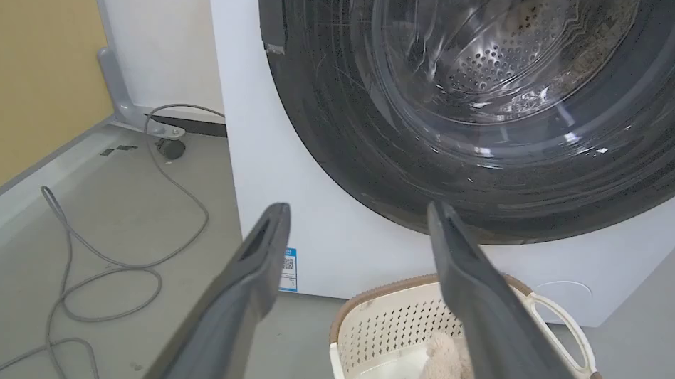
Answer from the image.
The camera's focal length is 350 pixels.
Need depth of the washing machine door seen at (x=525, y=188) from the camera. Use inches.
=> About 15.4 in from the camera.
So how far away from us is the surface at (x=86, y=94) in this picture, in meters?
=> Around 0.884 m.
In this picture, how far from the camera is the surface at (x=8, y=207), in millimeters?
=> Its depth is about 743 mm.
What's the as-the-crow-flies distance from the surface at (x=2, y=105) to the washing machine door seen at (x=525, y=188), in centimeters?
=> Somewhere around 93.5 cm.
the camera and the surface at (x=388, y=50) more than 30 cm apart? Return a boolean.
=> true
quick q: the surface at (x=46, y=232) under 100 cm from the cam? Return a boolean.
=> true
